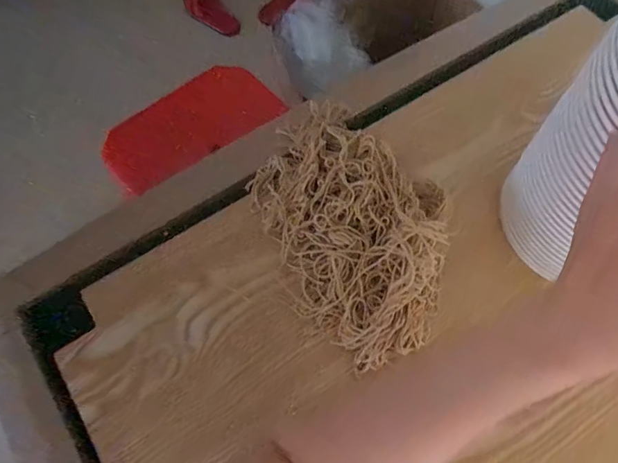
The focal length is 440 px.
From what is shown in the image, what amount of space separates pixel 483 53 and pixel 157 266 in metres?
0.458

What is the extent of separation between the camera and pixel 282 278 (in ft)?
1.428

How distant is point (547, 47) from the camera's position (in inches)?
21.61

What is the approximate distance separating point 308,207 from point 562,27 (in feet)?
1.387

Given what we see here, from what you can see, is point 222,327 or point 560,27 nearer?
point 222,327

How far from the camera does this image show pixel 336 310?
1.326 ft

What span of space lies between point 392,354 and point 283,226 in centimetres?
15.8

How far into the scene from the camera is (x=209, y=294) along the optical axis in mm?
436

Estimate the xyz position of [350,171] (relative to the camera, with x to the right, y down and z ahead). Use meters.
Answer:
(0.041, -0.058, 0.429)

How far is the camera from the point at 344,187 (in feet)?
1.392

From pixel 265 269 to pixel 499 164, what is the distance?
0.924 ft

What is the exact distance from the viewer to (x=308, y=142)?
0.464 meters

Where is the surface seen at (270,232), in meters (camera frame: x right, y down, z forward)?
(-0.037, 0.001, 0.441)

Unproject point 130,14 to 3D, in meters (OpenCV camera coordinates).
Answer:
(-0.104, -0.128, 0.271)

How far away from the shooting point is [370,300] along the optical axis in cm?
39.8

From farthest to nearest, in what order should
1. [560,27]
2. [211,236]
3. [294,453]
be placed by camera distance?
[560,27], [211,236], [294,453]

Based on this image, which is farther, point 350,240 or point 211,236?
point 211,236

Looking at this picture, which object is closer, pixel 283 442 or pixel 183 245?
pixel 283 442

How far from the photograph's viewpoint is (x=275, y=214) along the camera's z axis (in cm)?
44.0

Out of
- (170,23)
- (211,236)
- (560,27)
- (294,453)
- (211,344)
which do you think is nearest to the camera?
(170,23)

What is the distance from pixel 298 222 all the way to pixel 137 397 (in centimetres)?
21.0

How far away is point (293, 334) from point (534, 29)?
48.3 centimetres

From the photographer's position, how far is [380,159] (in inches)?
17.21
